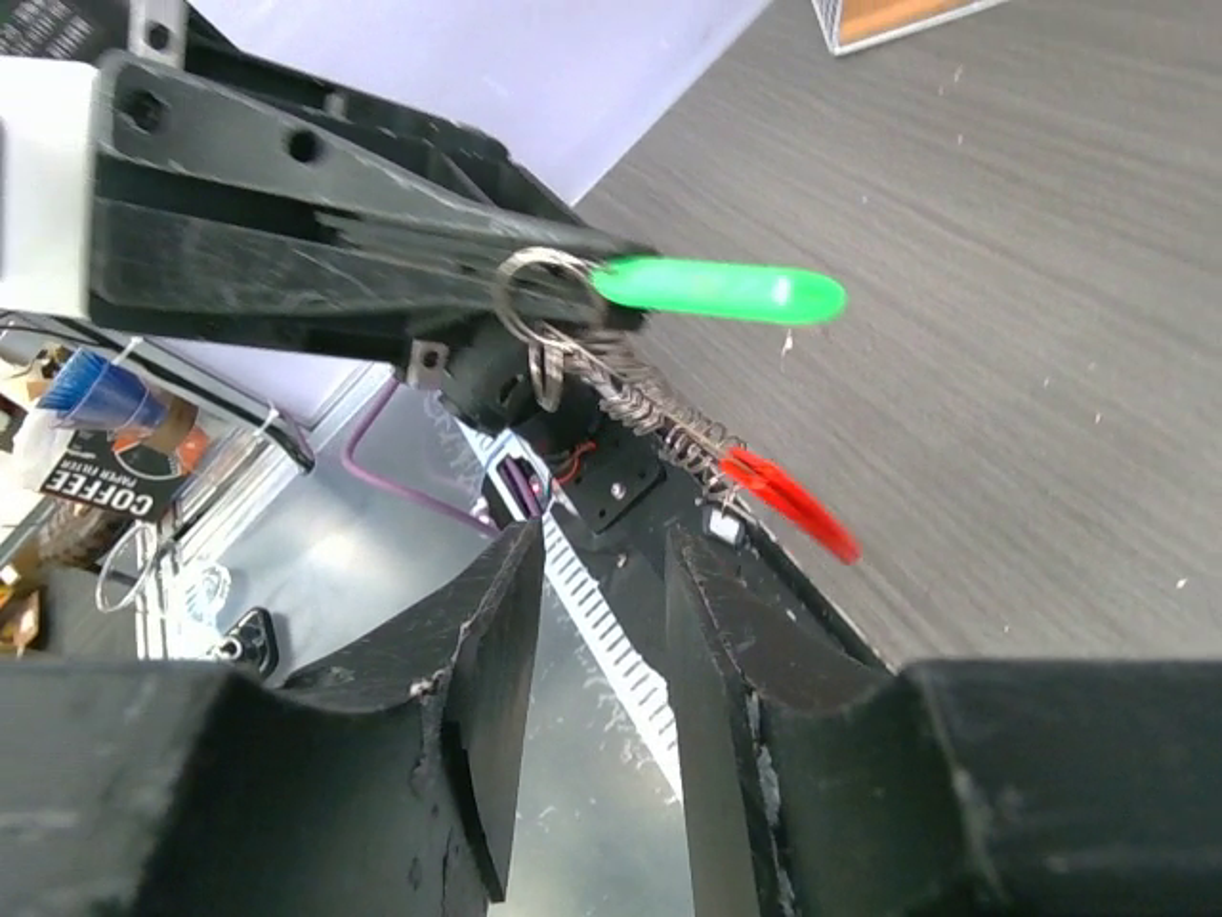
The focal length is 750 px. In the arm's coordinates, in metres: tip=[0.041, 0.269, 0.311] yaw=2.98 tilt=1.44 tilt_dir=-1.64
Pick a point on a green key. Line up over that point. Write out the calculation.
Green key: at (659, 285)
Going straight down, the gripper lands at: (942, 757)
Offset right in the picture ≈ 0.027 m, after correcting for the viewing angle (in raw pixels, the point is left of the landing spot)
Offset up in the picture ≈ 0.041 m
Picture right, in the arm's axes = (cos(yaw), sin(yaw)) = (cos(2.98), sin(2.98)) = (-0.987, 0.161)
Picture up, in the arm's axes = (-sin(yaw), cos(yaw)) = (-0.161, -0.987)
Move = offset right * picture right + offset up * picture up = 0.027 * (-0.987, 0.161) + 0.041 * (-0.161, -0.987) = (-0.033, -0.036) m
Target = tip + move = (0.041, 0.269) + (-0.033, -0.036) = (0.008, 0.233) m
Length of the move = sqrt((-0.033)^2 + (-0.036)^2) = 0.049 m
Lined up to begin with (within 0.02 m)? 0.049 >= 0.02, so no
